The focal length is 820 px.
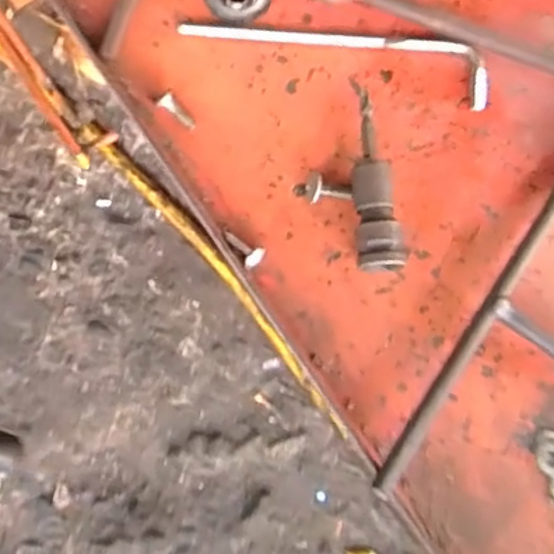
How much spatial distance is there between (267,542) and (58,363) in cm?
25.0

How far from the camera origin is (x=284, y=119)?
395 mm

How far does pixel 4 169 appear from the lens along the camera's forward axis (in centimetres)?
78.5

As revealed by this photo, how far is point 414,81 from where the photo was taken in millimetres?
397

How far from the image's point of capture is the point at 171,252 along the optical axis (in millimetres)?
792

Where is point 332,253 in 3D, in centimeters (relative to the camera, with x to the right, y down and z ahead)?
(2.5, -1.2, 38.5)

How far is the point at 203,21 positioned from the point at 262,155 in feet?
0.240

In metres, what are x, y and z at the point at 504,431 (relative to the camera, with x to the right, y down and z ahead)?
(0.100, 0.066, 0.384)

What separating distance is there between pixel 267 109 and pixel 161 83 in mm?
54

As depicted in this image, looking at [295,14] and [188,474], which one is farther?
[188,474]

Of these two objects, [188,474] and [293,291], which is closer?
[293,291]

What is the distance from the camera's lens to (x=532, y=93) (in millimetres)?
404

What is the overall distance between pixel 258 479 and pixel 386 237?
462 millimetres

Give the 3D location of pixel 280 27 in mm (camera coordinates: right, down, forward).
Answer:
(2, -124, 393)

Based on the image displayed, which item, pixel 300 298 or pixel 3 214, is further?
pixel 3 214

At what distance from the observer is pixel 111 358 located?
776mm

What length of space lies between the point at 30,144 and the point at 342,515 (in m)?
0.458

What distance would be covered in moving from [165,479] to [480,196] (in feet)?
1.586

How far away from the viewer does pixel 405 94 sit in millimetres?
397

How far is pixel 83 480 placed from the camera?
0.784m

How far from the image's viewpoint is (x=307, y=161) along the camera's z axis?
394 millimetres
